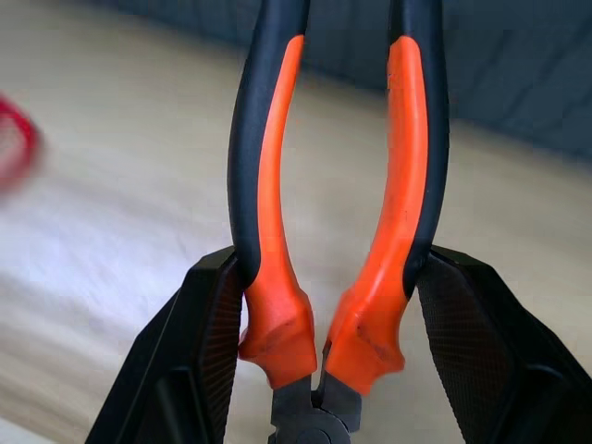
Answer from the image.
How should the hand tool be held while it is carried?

Firmly by its handles, with its metal end facing away.

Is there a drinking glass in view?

No, there is no drinking glass in view.

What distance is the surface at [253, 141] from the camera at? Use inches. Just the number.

3.1

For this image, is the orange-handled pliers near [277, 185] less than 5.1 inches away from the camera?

Yes

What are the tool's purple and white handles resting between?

The handles are orange and black, between the gripper's jaws.

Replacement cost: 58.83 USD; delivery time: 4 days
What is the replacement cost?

58.83 USD

